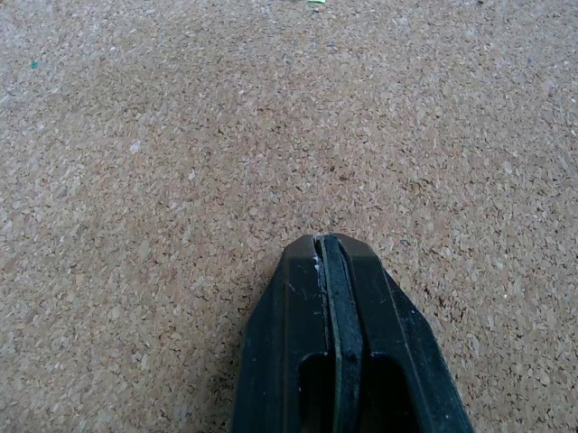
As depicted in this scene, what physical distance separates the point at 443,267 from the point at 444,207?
2.1cm

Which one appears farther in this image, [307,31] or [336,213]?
[307,31]

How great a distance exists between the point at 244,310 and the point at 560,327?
88 millimetres

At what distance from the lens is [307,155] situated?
0.123 m

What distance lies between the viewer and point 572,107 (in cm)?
13.1

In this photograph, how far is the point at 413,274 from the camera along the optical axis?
104mm

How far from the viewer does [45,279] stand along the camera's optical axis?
0.344 feet

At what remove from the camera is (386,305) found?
66 millimetres

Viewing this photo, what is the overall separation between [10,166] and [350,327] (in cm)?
12.9

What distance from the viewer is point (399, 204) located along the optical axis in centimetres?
11.4

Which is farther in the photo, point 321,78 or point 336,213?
point 321,78

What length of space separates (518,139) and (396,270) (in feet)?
0.228

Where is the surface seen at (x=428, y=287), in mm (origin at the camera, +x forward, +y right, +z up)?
(103, 40, -20)

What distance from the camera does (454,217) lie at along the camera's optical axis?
0.112 metres

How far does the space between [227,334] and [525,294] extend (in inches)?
3.37

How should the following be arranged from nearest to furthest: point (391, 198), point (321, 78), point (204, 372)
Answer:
point (204, 372)
point (391, 198)
point (321, 78)

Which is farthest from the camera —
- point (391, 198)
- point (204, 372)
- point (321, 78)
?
point (321, 78)

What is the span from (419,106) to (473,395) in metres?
0.097

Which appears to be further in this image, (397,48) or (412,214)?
(397,48)

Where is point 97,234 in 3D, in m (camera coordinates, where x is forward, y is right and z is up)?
(0.111, -0.060, -0.005)

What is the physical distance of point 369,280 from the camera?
0.236ft

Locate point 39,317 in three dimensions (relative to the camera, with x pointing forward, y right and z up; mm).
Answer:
(100, -71, -28)

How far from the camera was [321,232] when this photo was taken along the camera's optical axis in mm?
110
